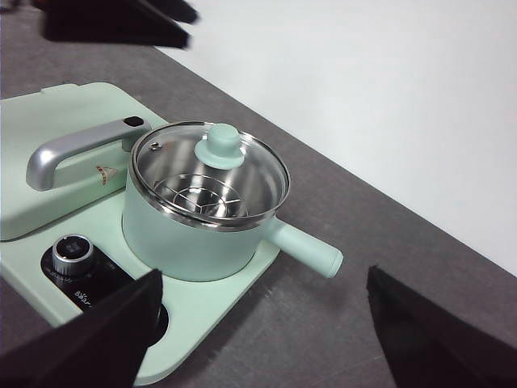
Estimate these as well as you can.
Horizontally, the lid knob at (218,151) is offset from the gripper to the left.
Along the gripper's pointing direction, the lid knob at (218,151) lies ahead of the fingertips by 22.9 cm.
